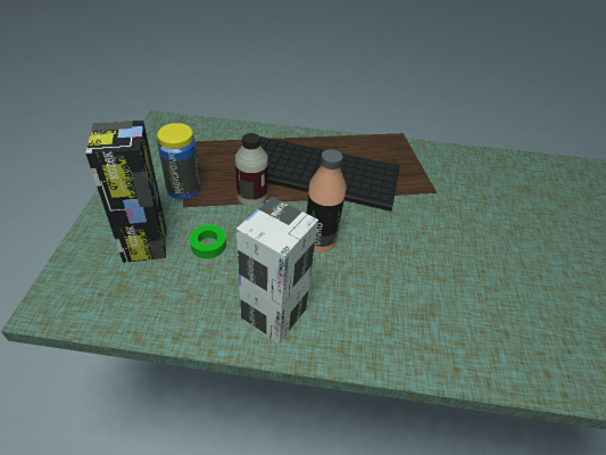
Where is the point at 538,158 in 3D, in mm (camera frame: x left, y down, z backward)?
(-509, -150, -963)

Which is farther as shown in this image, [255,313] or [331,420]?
[331,420]

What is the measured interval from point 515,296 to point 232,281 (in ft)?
1.449

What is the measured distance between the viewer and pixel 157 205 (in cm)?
65.4

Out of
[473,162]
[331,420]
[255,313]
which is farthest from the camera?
[331,420]

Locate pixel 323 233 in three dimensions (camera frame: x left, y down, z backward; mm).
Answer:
(-32, 10, -698)

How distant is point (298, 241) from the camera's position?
1.602 feet

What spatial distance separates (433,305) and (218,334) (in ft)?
1.062

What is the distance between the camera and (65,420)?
123.6 centimetres

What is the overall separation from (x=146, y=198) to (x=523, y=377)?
56.9 cm

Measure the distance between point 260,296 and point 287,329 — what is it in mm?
81

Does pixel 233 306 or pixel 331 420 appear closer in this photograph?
pixel 233 306

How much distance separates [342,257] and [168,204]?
330 millimetres

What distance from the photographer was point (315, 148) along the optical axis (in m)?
0.910

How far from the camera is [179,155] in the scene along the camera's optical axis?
71.6cm

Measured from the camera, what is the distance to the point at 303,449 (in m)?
1.237

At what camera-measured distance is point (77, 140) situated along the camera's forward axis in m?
2.142

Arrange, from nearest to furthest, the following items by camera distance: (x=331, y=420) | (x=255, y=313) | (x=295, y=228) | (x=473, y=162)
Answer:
(x=295, y=228) → (x=255, y=313) → (x=473, y=162) → (x=331, y=420)

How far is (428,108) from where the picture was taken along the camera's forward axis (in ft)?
8.464

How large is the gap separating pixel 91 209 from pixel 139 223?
0.189 metres

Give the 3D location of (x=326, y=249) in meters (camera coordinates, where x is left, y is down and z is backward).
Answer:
(-0.039, 0.037, -0.729)

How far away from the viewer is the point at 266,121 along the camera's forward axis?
2.376 meters
